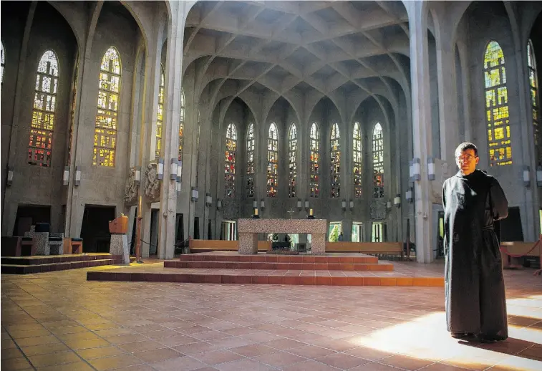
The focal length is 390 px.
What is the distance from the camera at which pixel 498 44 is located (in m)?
19.4

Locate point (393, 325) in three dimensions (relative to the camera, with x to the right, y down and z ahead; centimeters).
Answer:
(127, 145, 406)

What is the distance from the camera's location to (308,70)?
25953 millimetres

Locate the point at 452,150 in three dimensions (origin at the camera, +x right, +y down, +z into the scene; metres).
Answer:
(8.27, -1.61, 17.83)

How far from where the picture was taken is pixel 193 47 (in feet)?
74.0

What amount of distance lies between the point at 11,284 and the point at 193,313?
4.53 metres

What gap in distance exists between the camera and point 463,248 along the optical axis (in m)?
3.55

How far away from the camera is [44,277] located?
856cm

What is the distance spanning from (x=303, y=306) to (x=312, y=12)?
61.7ft

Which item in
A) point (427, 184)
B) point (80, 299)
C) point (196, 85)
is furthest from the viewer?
point (196, 85)

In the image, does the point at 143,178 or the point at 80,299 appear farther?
the point at 143,178

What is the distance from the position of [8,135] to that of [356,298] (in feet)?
57.7

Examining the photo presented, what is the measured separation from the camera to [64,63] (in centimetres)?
1948

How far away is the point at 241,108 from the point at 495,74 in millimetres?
16796

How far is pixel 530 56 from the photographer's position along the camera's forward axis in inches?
794

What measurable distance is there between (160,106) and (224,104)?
7105 millimetres

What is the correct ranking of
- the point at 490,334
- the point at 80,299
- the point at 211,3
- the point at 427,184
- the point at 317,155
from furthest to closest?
1. the point at 317,155
2. the point at 211,3
3. the point at 427,184
4. the point at 80,299
5. the point at 490,334

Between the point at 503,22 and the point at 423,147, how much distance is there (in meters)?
8.61

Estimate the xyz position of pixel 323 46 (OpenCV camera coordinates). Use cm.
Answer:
(323, -859, 2419)

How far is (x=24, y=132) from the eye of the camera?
18.0 m

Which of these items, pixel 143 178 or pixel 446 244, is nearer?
pixel 446 244

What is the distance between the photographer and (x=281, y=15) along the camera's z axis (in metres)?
21.4

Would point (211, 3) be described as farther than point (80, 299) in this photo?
Yes
